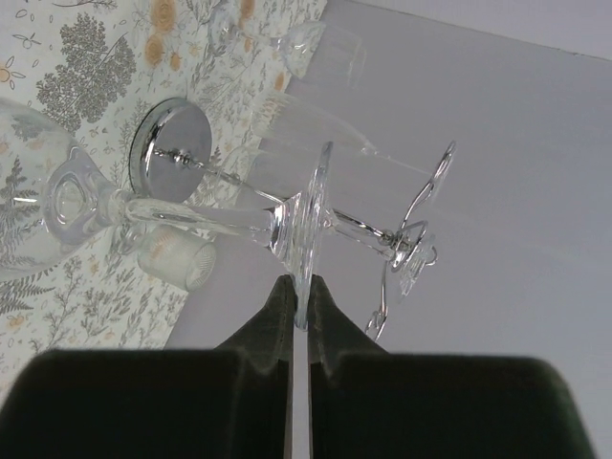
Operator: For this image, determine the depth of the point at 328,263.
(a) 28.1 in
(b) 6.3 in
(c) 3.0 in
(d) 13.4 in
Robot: (a) 28.1 in
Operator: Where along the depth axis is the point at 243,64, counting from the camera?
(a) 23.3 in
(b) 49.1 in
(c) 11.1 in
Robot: (a) 23.3 in
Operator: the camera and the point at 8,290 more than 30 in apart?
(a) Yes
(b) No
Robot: (b) No
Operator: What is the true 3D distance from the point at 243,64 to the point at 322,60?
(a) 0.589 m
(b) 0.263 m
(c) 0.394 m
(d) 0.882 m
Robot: (b) 0.263 m
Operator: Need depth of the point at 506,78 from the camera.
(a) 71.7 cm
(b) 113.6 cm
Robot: (a) 71.7 cm
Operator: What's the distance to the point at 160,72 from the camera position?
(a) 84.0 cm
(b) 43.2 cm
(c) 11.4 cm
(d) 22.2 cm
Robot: (b) 43.2 cm
